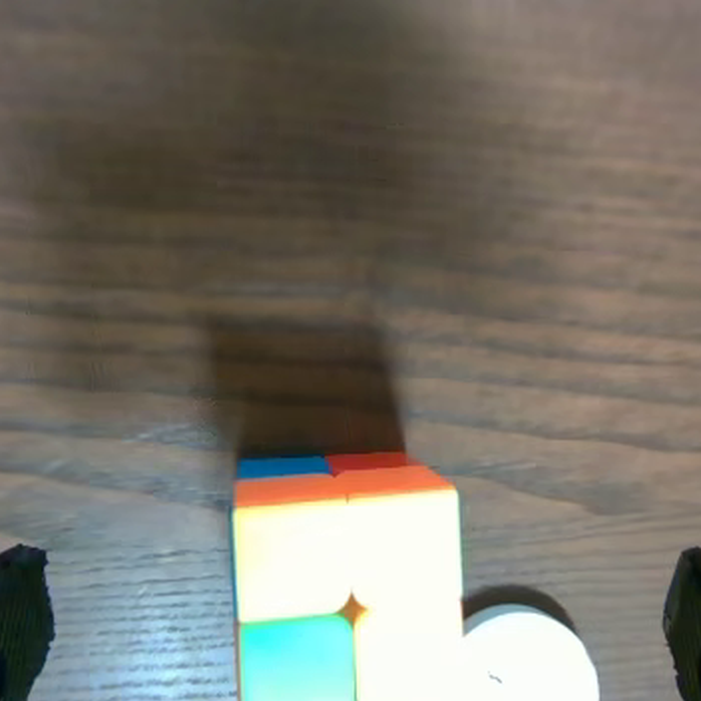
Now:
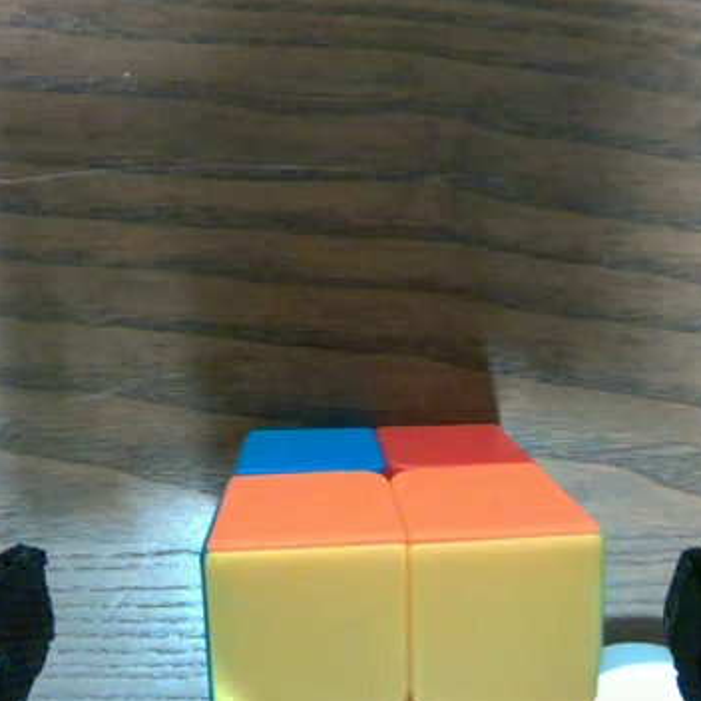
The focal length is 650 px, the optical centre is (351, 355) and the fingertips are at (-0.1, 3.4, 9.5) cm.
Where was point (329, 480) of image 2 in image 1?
[297, 478]
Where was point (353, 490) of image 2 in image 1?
[313, 482]
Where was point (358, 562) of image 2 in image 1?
[320, 511]
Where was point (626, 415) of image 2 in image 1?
[488, 443]
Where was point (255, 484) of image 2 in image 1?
[251, 483]
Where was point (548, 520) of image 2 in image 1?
[428, 485]
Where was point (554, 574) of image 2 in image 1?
[429, 515]
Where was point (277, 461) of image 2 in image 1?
[263, 472]
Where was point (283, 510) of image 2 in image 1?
[272, 491]
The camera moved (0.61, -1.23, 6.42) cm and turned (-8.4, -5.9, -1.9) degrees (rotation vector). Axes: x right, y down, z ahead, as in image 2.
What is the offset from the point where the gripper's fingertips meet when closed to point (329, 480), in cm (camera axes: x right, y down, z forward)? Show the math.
Match in image 1: (297, 478)
Lens distortion: small
With the camera's turn undone = (297, 478) rotated by (8.4, 5.9, 1.9) degrees = (362, 380)
Shift in y = 380 − 480 = -100 px
Pixels from centre = 380 − 355 = 25 px
Depth = (focal length × move down − pixels from centre × move ahead) / shift = (650 × (-1.23) − 25 × 6.42) / (-100) = (-799.5 − 160.5) / (-100) = -960 / (-100) = 9.6 cm
Right of the camera = (x − centre x) × depth / focal length = (329 − 351) × 9.6 / 650 = -0.3 cm
Down from the camera = (y − centre y) × depth / focal length = (480 − 355) × 9.6 / 650 = 1.8 cm
Offset = (right, down, depth) − fingertips = (-0.3, 1.8, 9.6) − (-0.1, 3.4, 9.5) = (-0.2, -1.6, 0.1) cm
If I closed now, would that point be between the fingertips? maybe
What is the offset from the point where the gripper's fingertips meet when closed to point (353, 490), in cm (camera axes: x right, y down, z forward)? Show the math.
Match in image 1: (313, 482)
Lens distortion: small
With the camera's turn undone = (313, 482) rotated by (8.4, 5.9, 1.9) degrees = (378, 385)
Shift in y = 385 − 490 = -105 px
Pixels from centre = 385 − 355 = 30 px
Depth = (focal length × move down − pixels from centre × move ahead) / shift = (650 × (-1.23) − 30 × 6.42) / (-105) = (-799.5 − 192.6) / (-105) = -992.1 / (-105) = 9.4 cm
Right of the camera = (x − centre x) × depth / focal length = (353 − 351) × 9.4 / 650 = 0.0 cm
Down from the camera = (y − centre y) × depth / focal length = (490 − 355) × 9.4 / 650 = 2.0 cm
Offset = (right, down, depth) − fingertips = (0.0, 2.0, 9.4) − (-0.1, 3.4, 9.5) = (0.1, -1.4, -0.1) cm
If I closed now, would that point be between the fingertips? maybe
